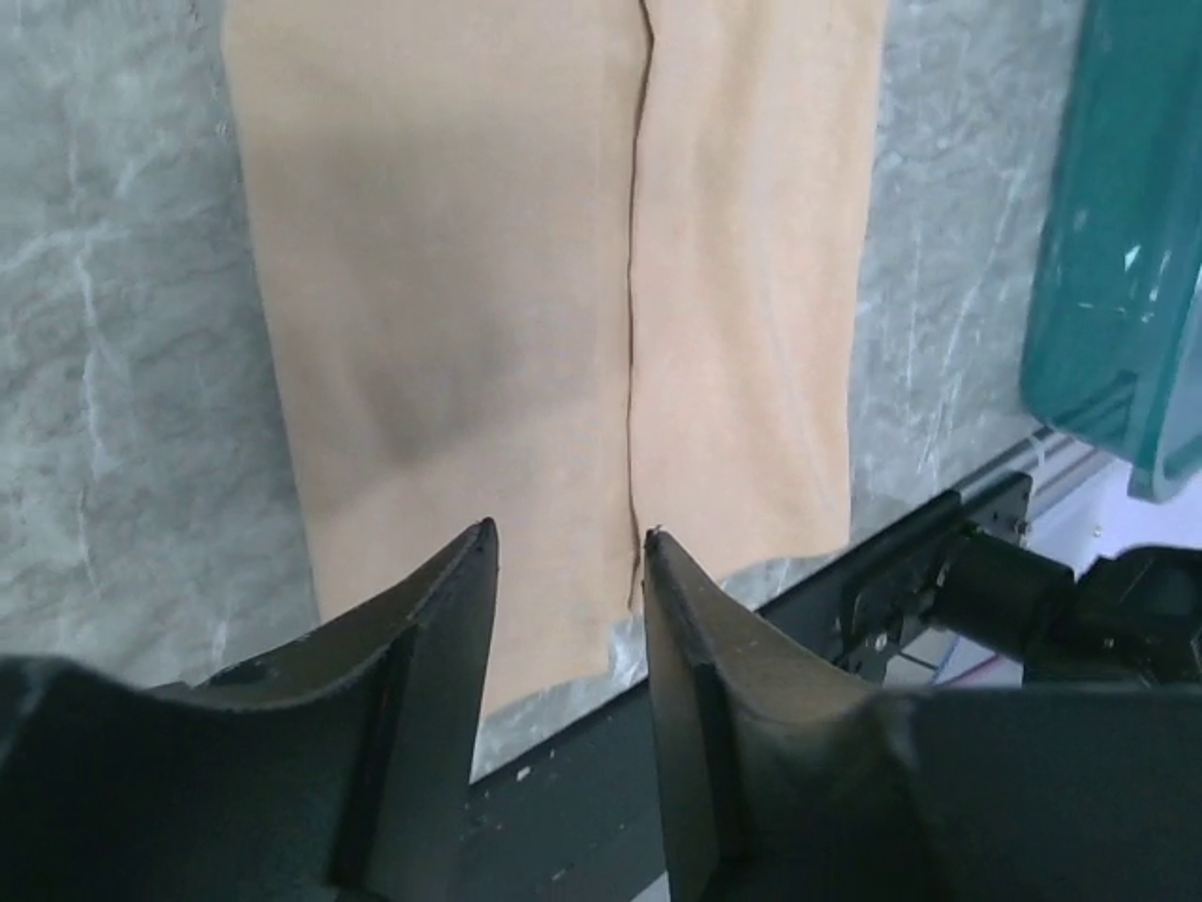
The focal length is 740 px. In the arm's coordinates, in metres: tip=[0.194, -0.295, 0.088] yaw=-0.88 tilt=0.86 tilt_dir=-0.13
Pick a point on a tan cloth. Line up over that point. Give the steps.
Tan cloth: at (440, 149)
Where the gripper would land: (405, 449)
Offset right in the picture ≈ 0.015 m
Offset up in the picture ≈ 0.077 m
Picture right, in the arm's axes = (cos(yaw), sin(yaw)) = (cos(-0.88), sin(-0.88)) = (0.637, -0.771)
Picture up, in the arm's axes = (-sin(yaw), cos(yaw)) = (0.771, 0.637)
Move = offset right * picture right + offset up * picture up = 0.015 * (0.637, -0.771) + 0.077 * (0.771, 0.637) = (0.069, 0.037) m
Target = tip + move = (0.194, -0.295) + (0.069, 0.037) = (0.263, -0.258) m
Distance to move = sqrt(0.069^2 + 0.037^2) = 0.078 m
Lined up before moving (within 0.02 m)? 0.078 >= 0.02, so no
